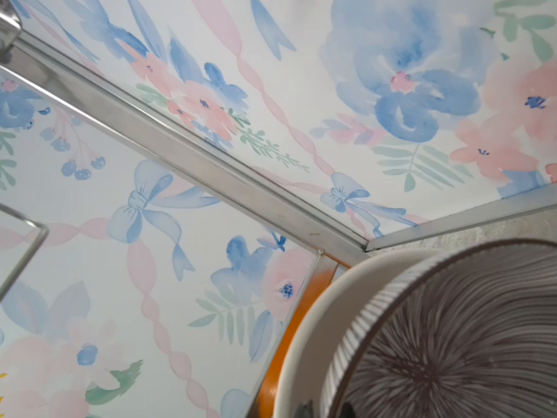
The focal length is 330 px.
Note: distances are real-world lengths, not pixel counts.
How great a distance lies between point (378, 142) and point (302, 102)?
0.312ft

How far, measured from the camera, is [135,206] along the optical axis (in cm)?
62.5

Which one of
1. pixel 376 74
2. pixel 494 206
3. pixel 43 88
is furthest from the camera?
pixel 494 206

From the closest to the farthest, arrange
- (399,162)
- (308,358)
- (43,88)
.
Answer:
(308,358) → (43,88) → (399,162)

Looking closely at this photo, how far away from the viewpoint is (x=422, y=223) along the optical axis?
1.474ft

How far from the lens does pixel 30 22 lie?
0.59 m

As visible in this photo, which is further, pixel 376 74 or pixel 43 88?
pixel 376 74

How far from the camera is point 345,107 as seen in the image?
34.4 centimetres

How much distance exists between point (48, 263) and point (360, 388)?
0.61 m

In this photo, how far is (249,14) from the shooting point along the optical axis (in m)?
0.32

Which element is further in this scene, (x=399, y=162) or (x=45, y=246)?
(x=45, y=246)

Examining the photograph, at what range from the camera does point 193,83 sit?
0.48m

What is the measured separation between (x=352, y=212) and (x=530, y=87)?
14.65 inches

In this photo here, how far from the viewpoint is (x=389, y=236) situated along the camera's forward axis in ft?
1.80

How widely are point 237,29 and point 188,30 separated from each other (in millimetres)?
74

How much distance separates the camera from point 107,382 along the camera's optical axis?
55.7 centimetres

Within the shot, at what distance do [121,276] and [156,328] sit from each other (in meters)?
0.10

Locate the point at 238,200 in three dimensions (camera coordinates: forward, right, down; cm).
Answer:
(17.7, -2.0, -0.4)

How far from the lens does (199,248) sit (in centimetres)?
62.8

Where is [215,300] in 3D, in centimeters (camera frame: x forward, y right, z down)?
(61.2, -10.8, 15.6)

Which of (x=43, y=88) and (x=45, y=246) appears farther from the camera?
(x=45, y=246)

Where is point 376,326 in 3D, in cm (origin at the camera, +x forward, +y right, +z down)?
(7.4, 2.3, 2.6)

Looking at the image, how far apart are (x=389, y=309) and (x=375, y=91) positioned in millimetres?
265
